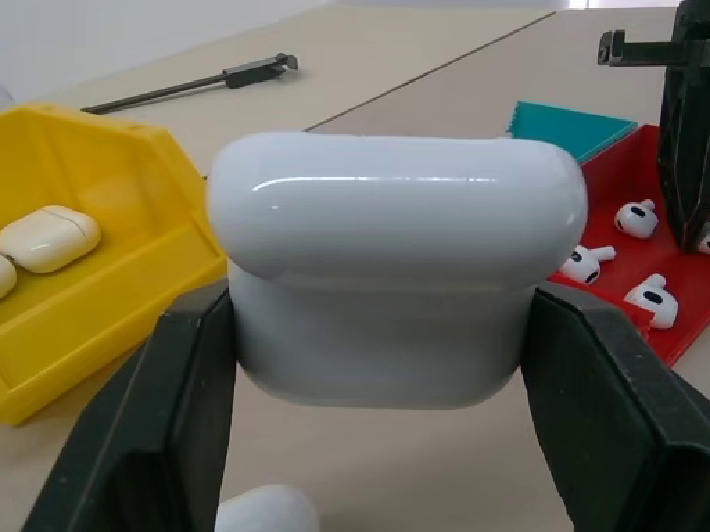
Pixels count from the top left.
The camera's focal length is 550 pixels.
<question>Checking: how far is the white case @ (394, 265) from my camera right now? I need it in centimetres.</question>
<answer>Roughly 7.3cm from the viewpoint.</answer>
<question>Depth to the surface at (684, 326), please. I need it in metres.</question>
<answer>I'd estimate 0.202m.</answer>
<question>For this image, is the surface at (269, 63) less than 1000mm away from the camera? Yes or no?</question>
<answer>yes</answer>
